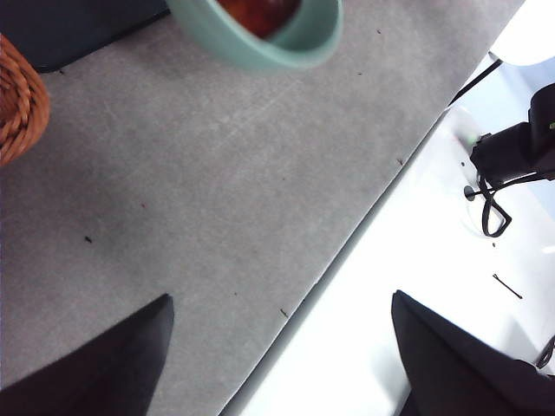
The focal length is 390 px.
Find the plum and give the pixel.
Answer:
(261, 13)

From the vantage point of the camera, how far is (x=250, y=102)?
356mm

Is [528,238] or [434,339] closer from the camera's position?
[434,339]

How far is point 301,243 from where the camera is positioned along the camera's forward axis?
1.147 feet

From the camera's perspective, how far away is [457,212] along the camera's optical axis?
0.463 m

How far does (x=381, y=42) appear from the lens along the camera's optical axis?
0.465 meters

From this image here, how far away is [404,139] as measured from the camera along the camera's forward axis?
17.63 inches

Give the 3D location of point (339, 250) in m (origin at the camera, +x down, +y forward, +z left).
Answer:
(0.040, 0.373, -0.053)

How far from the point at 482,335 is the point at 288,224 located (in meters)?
0.265

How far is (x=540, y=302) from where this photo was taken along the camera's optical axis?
0.505 meters

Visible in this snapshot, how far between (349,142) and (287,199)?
0.338 ft

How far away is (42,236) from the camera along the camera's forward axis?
0.254 meters

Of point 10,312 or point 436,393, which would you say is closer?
point 436,393

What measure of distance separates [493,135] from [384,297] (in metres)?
0.269

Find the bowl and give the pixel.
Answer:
[259,42]

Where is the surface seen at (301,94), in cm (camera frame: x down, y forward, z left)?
(-11.2, 38.8, -1.7)

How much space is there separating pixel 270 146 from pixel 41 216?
0.613ft

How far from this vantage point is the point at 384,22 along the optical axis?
477mm

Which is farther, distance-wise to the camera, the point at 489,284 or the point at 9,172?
the point at 489,284
